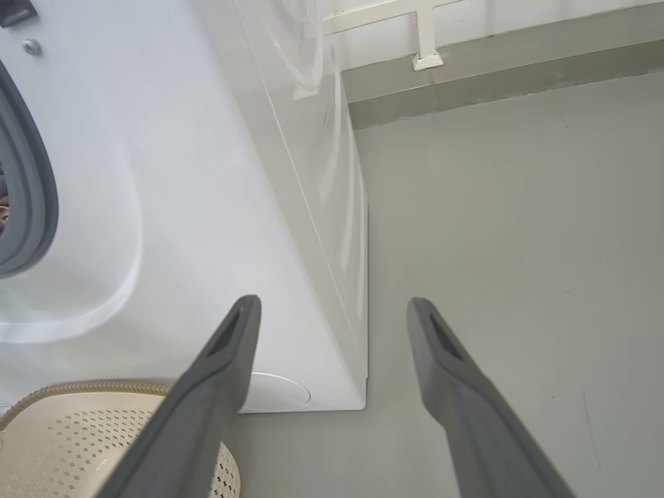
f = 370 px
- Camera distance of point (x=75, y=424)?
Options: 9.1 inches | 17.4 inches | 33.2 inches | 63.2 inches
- 17.4 inches
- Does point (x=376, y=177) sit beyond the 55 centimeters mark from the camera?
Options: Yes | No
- Yes
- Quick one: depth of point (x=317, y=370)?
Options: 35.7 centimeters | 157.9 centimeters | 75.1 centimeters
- 35.7 centimeters
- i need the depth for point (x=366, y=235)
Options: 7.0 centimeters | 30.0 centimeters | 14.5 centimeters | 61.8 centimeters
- 61.8 centimeters
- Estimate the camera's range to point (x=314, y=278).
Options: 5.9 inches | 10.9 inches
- 10.9 inches
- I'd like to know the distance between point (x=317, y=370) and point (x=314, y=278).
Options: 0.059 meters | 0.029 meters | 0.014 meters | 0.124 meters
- 0.124 meters
